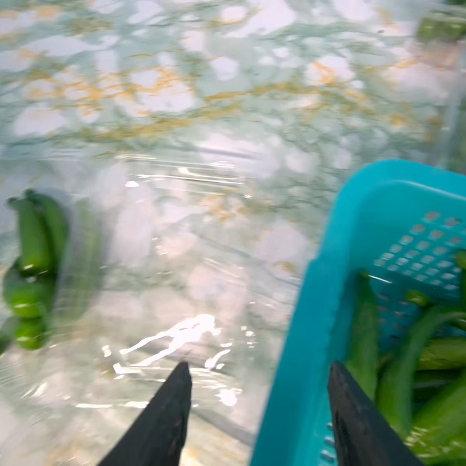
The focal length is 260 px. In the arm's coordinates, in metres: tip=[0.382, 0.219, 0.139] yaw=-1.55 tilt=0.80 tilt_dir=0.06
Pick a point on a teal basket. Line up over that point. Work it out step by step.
Teal basket: pixel (412, 212)
Spot straight below the gripper: (258, 347)
Offset right in the image ≈ 0.088 m
Offset up in the image ≈ 0.073 m
Image right, in the arm's axes = (cos(yaw), sin(yaw)) = (cos(-1.55), sin(-1.55)) = (0.021, -1.000)
Image up, in the arm's axes = (-sin(yaw), cos(yaw)) = (1.000, 0.021)
Move = offset right * image right + offset up * image up = 0.088 * (0.021, -1.000) + 0.073 * (1.000, 0.021) = (0.075, -0.086) m
Goal = tip + move = (0.382, 0.219) + (0.075, -0.086) = (0.457, 0.133) m
Distance to move = sqrt(0.075^2 + (-0.086)^2) = 0.114 m
Lined up already (within 0.02 m)? 0.114 >= 0.02, so no
